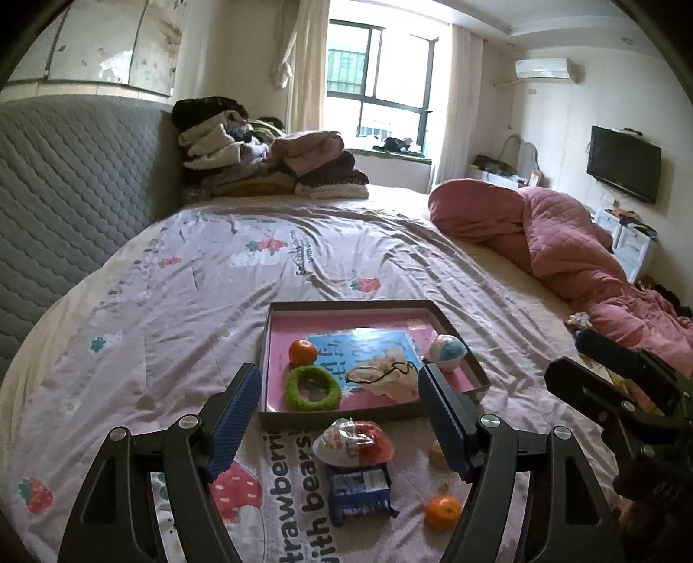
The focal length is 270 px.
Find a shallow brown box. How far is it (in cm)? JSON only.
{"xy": [347, 305], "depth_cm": 47.8}
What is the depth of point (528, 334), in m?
0.45
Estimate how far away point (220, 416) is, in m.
0.08
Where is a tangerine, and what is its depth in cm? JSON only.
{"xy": [303, 352], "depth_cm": 35.7}
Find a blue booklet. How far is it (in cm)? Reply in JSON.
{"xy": [368, 342], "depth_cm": 42.4}
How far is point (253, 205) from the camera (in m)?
0.98
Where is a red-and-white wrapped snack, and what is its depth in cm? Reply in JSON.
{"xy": [353, 442], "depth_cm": 22.5}
